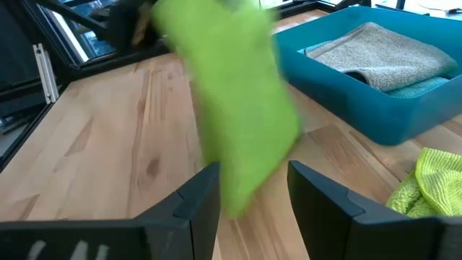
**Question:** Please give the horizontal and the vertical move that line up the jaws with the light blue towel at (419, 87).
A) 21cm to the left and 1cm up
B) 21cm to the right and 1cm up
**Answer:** B

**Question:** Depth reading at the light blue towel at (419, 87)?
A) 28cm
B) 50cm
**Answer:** A

